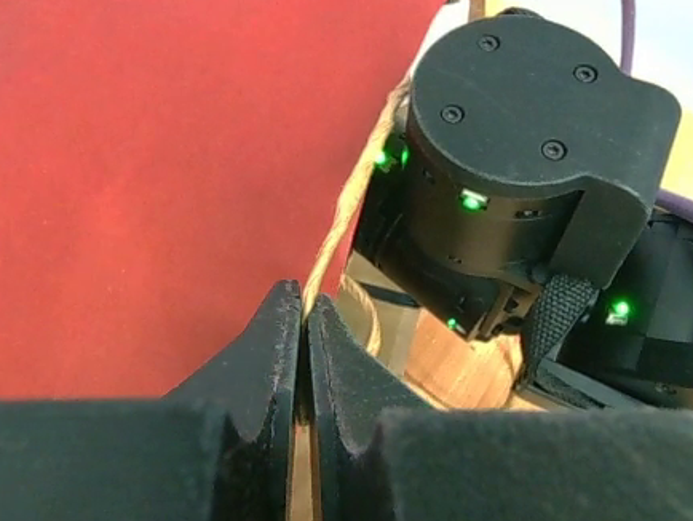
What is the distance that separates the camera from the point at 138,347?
193 millimetres

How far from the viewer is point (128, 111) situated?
0.23 m

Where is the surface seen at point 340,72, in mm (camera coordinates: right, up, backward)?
(-2, 69, -226)

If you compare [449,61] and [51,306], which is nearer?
[449,61]

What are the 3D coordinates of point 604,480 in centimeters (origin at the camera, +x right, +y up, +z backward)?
(1.3, -1.1, -3.4)

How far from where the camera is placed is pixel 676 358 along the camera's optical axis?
0.640 feet

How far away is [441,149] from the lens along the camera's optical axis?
0.525 feet

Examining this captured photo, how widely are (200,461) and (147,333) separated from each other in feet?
0.55

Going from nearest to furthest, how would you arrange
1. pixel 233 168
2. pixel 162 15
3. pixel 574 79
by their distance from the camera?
pixel 574 79 < pixel 233 168 < pixel 162 15

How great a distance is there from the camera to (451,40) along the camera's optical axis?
174 millimetres

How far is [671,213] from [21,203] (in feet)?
0.75

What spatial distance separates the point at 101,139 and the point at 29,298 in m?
0.06

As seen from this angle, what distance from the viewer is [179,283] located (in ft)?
0.65

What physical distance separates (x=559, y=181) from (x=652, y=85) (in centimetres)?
4.0

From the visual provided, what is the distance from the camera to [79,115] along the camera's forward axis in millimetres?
231

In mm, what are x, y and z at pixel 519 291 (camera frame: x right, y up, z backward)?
(57, -10, -213)

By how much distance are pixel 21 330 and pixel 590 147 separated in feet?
0.60

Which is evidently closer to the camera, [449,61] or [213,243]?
[449,61]

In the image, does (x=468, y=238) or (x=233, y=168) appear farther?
(x=233, y=168)

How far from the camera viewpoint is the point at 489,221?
6.87 inches

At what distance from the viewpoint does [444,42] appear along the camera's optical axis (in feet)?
0.57

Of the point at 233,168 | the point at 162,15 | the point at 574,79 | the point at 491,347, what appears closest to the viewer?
the point at 574,79

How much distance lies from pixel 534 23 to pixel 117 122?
14.9 cm
